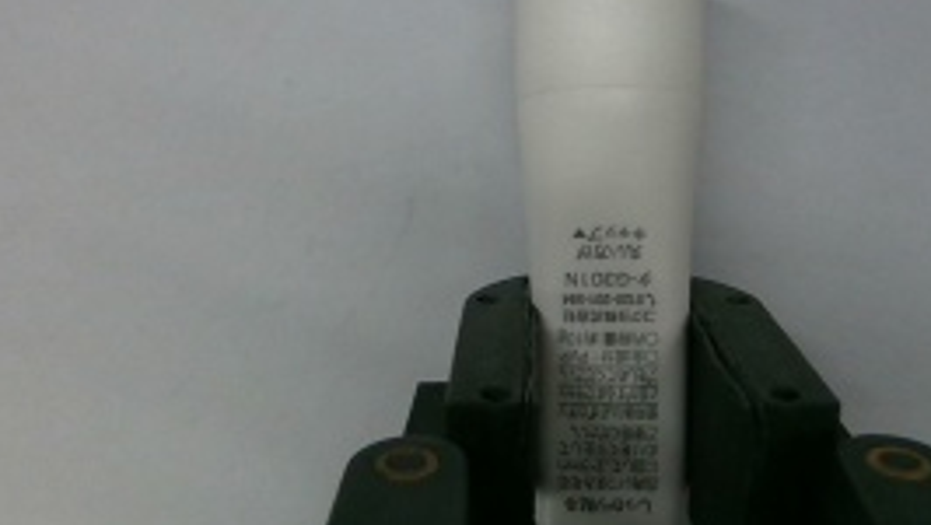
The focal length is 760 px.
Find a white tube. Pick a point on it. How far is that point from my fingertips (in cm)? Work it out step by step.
Where the fingertips would meet: at (598, 334), depth ≈ 11.2 cm
White tube: at (610, 134), depth ≈ 7.5 cm
Forward = object depth − fingertip depth = 7.5 − 11.2 = -3.7 cm
Right of the fingertips ≈ -0.2 cm
Down from the fingertips ≈ -2.2 cm
Distance = √(forward² + right² + down²) = √((-3.7)² + (-0.2)² + (-2.2)²) = 4.3 cm
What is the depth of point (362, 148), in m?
0.118
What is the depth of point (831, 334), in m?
0.109
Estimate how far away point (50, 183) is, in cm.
12.5
